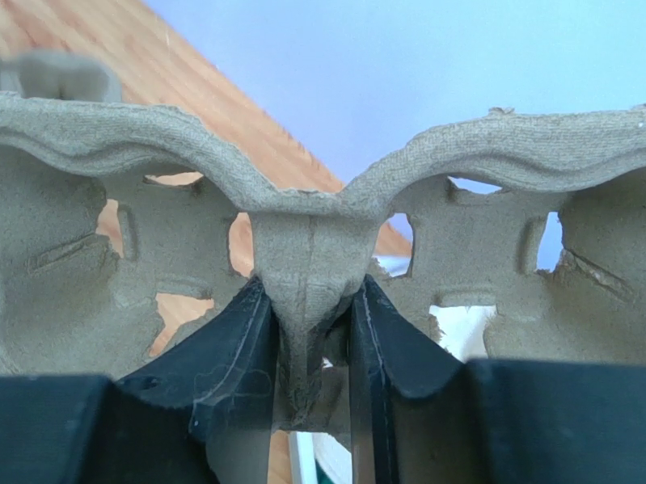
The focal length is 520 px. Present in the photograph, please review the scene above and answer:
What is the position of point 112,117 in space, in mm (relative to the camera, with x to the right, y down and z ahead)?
(-46, -27, 111)

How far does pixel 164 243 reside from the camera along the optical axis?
157mm

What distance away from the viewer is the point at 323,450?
0.452 meters

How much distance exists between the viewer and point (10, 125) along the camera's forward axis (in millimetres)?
115

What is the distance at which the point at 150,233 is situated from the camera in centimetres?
15.6

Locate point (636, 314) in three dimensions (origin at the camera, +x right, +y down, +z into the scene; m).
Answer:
(0.084, 0.019, 0.141)

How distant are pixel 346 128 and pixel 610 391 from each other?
2.033 ft

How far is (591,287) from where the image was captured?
0.154 metres

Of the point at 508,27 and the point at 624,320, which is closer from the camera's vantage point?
the point at 624,320

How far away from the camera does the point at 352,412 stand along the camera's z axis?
110mm

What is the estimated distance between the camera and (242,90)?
671 millimetres

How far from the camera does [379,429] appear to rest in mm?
69

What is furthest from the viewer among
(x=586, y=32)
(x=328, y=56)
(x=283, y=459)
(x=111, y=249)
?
(x=328, y=56)

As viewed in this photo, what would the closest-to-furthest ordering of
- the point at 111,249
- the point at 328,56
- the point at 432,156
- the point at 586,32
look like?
the point at 432,156 < the point at 111,249 < the point at 586,32 < the point at 328,56

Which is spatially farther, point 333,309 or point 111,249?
point 111,249

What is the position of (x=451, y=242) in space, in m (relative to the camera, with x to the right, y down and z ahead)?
(0.039, 0.000, 0.160)

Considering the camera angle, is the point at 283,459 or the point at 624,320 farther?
the point at 283,459

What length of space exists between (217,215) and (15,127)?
0.055m

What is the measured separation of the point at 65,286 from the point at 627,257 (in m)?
0.162

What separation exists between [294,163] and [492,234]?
1.745ft

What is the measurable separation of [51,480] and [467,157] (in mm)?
95

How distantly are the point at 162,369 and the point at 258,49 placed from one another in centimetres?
59.0

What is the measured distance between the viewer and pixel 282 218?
11.3cm
